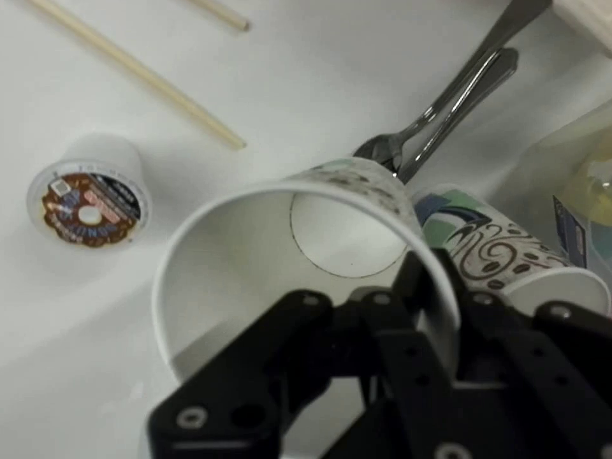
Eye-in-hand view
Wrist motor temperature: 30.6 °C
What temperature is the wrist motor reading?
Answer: 30.6 °C
Report the depth value at the spot at pixel (6, 370). Measure in cm. Tell me briefly.
Answer: Roughly 31.1 cm.
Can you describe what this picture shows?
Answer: A black robot gripper is at a large white cup, with patterned paper cups, metal cutlery, wooden sticks and a coffee pod around it on a white surface.
What's the spatial distance between the spot at pixel (47, 32) and the cup located at (227, 274)? Measure in cm. Tell me briefly.
Answer: Just about 13.6 cm.
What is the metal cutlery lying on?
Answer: The metal cutlery is lying on a white surface.
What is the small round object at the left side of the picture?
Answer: It is a single-serve coffee pod with a donut picture on its lid.
I need to know if the cup located at (227, 274) is closer than 28 cm to the camera.
Answer: Yes.
How far into the scene is the spot at pixel (146, 139), counting from the camera? Measure in cm. Tell me briefly.
Answer: 24.9 cm.
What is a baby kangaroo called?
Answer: A joey
